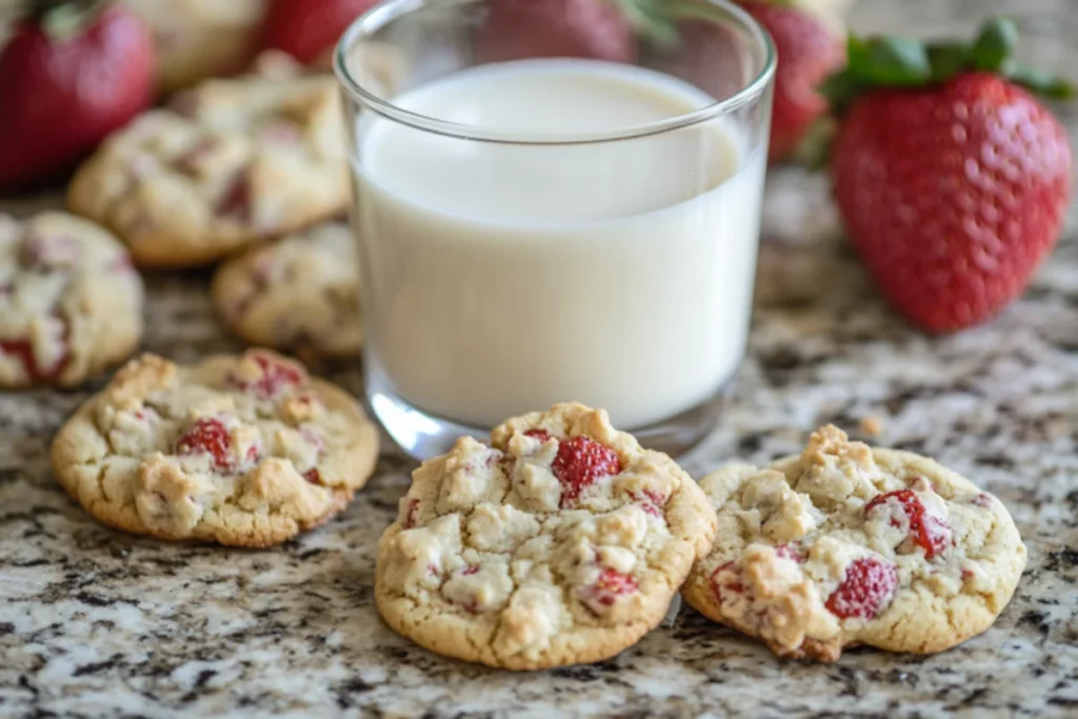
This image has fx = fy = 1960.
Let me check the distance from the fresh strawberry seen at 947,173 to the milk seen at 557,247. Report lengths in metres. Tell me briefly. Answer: Close to 0.098 meters.
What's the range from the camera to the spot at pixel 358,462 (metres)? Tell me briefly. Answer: 0.367 meters.
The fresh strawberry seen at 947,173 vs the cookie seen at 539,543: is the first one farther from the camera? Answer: yep
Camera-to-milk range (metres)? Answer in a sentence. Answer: The milk sits about 0.346 meters away.
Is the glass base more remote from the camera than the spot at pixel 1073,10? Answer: nope
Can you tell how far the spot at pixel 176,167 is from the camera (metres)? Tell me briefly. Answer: About 0.424 meters.
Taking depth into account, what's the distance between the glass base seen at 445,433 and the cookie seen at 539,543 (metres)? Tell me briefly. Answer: Around 0.054 meters.
